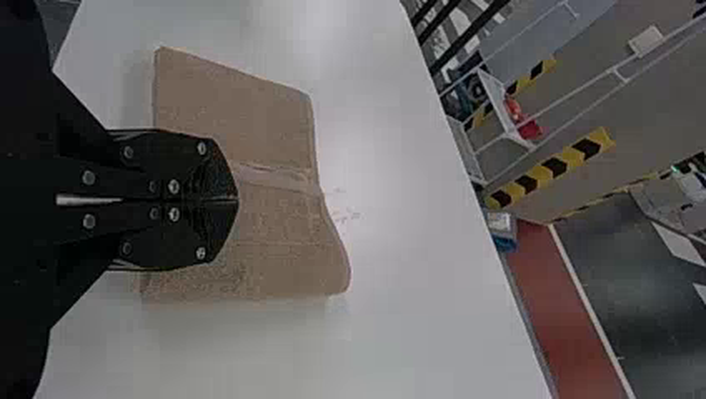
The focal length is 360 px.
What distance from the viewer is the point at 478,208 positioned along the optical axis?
63.4cm

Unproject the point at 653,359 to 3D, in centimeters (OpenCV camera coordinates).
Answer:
(235.7, 129.7, 286.4)

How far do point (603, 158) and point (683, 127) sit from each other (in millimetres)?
391

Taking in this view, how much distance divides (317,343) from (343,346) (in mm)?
29

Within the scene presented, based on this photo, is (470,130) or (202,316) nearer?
(202,316)

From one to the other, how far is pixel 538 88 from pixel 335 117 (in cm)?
220.6

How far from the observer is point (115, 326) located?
0.245 m

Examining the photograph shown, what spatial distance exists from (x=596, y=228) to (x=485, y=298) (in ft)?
12.927

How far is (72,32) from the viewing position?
340mm

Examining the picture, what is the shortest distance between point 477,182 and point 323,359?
2.226 meters

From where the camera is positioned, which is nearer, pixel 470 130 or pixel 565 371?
pixel 565 371

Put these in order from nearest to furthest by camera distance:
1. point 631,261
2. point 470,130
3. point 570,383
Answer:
point 570,383 < point 470,130 < point 631,261

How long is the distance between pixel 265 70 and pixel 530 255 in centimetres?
249.4

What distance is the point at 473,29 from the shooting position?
7.201ft

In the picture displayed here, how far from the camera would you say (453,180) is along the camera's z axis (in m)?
0.637

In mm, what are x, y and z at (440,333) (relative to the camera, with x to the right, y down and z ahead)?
(98, 162, 429)

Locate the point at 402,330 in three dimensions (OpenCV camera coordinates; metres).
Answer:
(0.048, 0.145, 0.396)

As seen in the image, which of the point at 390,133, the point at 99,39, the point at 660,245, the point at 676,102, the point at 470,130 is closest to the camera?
the point at 99,39

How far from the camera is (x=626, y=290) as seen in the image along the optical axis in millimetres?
3339

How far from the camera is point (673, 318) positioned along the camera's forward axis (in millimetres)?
3730

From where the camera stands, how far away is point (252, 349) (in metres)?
0.292

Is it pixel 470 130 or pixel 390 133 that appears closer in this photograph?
pixel 390 133

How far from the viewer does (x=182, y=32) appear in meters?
0.426
